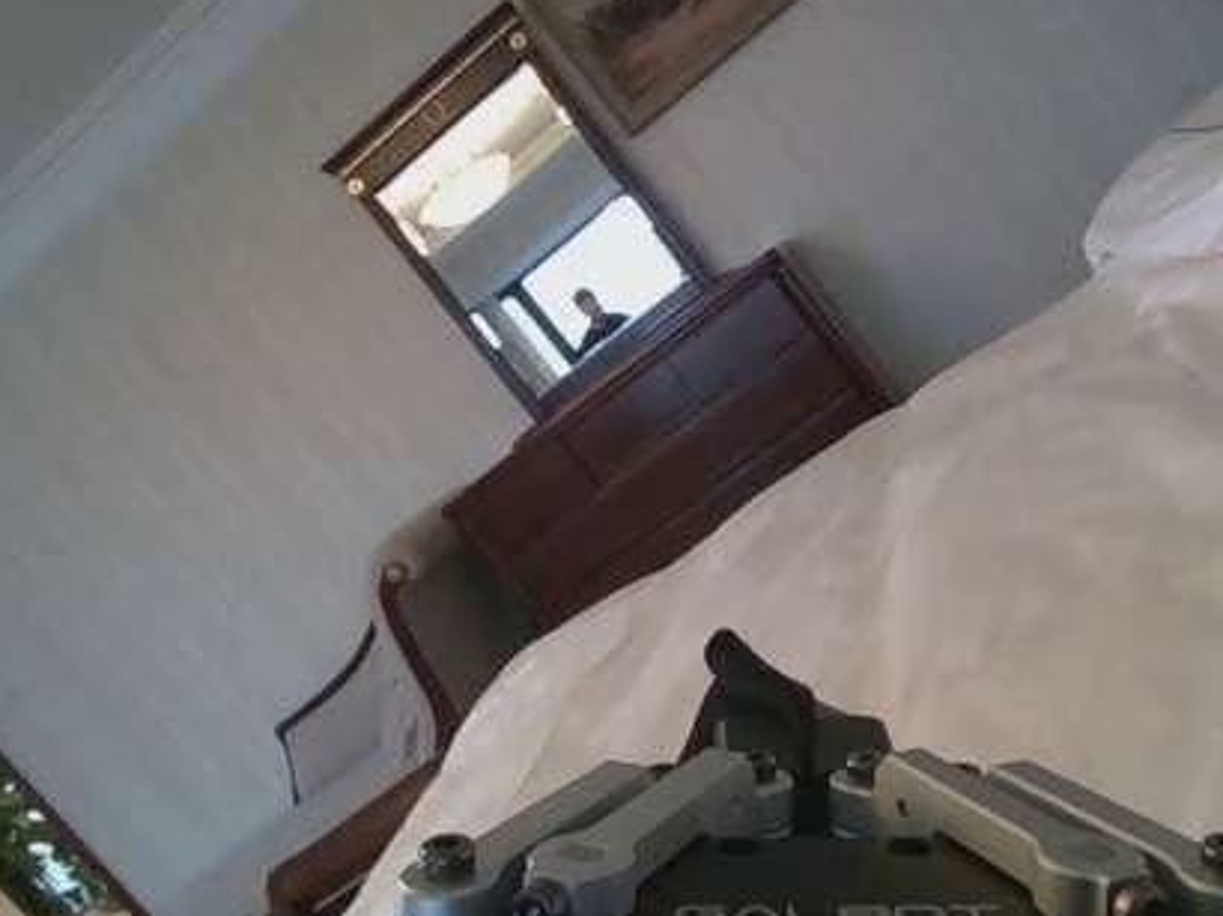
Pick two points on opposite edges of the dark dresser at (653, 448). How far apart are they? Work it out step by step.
Actual span ≈ 114.0 cm
Edges: (492, 563), (832, 321)
Span in the image = √((832 − 492)² + (563 − 321)²) = 417 px
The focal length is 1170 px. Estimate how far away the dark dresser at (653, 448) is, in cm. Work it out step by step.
Distance = focal length × actual span ÷ span in the image = 1170 × 114.0 ÷ 417 = 319.9 cm
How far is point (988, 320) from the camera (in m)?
3.400
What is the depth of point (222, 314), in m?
3.635
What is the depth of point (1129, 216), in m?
1.318
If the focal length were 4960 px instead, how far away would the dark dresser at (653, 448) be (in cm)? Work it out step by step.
Distance = focal length × actual span ÷ span in the image = 4960 × 114.0 ÷ 417 = 1356.0 cm
